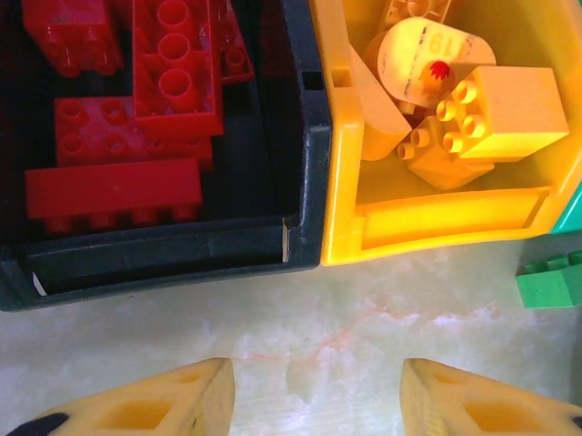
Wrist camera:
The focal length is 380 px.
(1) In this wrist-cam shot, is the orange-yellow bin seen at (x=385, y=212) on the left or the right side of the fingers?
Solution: right
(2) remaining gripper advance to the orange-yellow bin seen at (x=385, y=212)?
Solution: 0.075 m
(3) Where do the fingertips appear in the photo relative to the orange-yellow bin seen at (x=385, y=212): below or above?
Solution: below
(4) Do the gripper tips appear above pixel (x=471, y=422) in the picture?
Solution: yes
